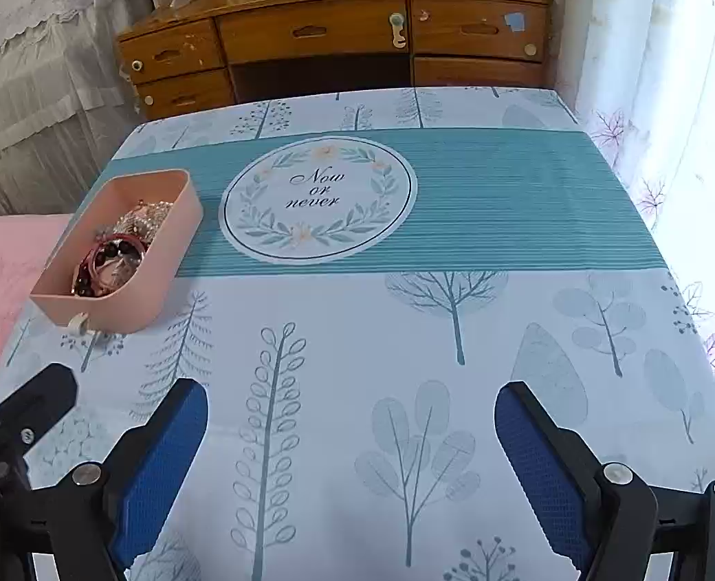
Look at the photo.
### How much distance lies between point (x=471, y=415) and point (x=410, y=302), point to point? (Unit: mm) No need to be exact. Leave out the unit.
106

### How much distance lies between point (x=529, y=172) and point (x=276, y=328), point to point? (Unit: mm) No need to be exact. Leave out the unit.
318

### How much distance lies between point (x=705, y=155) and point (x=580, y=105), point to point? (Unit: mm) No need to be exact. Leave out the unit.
420

